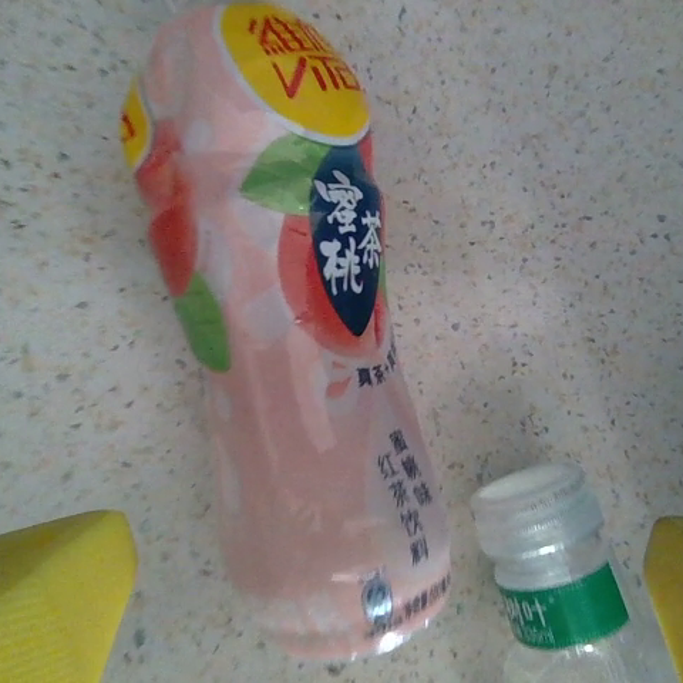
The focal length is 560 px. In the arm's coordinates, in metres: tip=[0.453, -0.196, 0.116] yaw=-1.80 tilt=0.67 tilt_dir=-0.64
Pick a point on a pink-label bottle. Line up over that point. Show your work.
Pink-label bottle: pixel (295, 356)
Where the gripper would land: (336, 505)
Error right in the picture ~ -0.010 m
Error up in the picture ~ 0.037 m
Picture right, in the arm's axes = (cos(yaw), sin(yaw)) = (cos(-1.80), sin(-1.80)) = (-0.227, -0.974)
Picture up, in the arm's axes = (-sin(yaw), cos(yaw)) = (0.974, -0.227)
Move = error right * picture right + error up * picture up = -0.010 * (-0.227, -0.974) + 0.037 * (0.974, -0.227) = (0.038, 0.001) m
New position = tip + move = (0.453, -0.196) + (0.038, 0.001) = (0.491, -0.195) m
Length of the move = sqrt(0.038**2 + 0.001**2) = 0.038 m
Lined up before the move (within 0.02 m)? 0.038 >= 0.02, so no
